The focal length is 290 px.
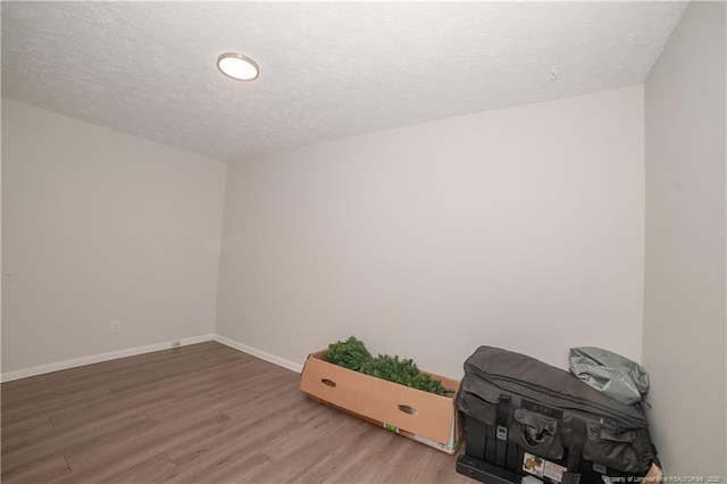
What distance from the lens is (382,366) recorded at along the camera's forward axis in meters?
2.27

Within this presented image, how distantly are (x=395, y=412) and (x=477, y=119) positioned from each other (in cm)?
223

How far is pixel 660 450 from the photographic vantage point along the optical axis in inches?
53.9

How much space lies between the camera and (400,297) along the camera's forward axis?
2.47 meters

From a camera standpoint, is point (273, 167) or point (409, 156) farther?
point (273, 167)

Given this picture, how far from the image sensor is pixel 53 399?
2244 millimetres

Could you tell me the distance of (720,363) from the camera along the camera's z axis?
978mm

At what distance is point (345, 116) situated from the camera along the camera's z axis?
7.83ft

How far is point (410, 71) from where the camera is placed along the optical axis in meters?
1.73

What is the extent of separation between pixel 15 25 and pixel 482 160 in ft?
9.48

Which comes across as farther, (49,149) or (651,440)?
(49,149)

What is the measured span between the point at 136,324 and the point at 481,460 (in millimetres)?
3655

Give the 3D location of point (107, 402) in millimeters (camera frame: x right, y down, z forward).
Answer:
(-2012, 1263, 2244)

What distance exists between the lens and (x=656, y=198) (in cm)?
150

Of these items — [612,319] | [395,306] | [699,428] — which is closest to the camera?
[699,428]

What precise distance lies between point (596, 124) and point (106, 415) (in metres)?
3.91

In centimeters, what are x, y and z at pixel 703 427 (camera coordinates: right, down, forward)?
(126, 69, 105)

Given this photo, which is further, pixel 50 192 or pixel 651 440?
pixel 50 192

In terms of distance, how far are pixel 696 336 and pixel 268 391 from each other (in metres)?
2.79

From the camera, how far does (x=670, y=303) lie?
1.32 meters

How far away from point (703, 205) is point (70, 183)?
451 centimetres

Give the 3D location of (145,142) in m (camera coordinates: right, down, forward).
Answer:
(-2.47, -1.13, 3.24)

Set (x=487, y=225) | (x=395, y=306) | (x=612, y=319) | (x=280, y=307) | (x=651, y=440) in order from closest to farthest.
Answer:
1. (x=651, y=440)
2. (x=612, y=319)
3. (x=487, y=225)
4. (x=395, y=306)
5. (x=280, y=307)
